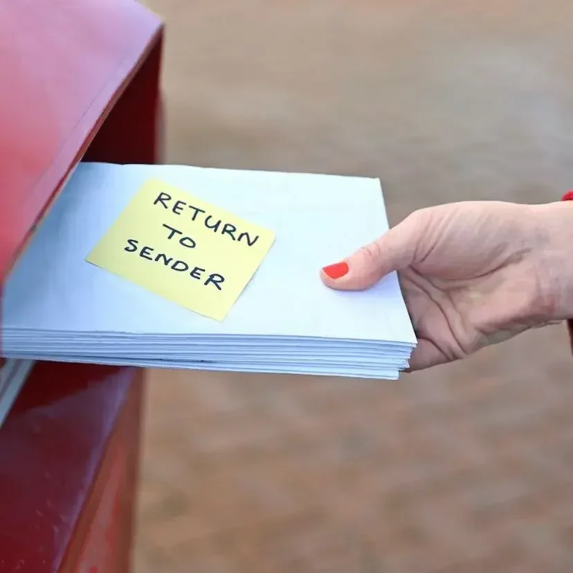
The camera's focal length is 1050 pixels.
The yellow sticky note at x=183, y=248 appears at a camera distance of 520mm.
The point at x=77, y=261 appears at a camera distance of 501mm.
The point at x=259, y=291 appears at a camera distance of 511mm.
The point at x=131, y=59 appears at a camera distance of 502mm.
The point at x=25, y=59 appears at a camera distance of 460mm.
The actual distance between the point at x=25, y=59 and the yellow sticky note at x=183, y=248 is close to 120mm.
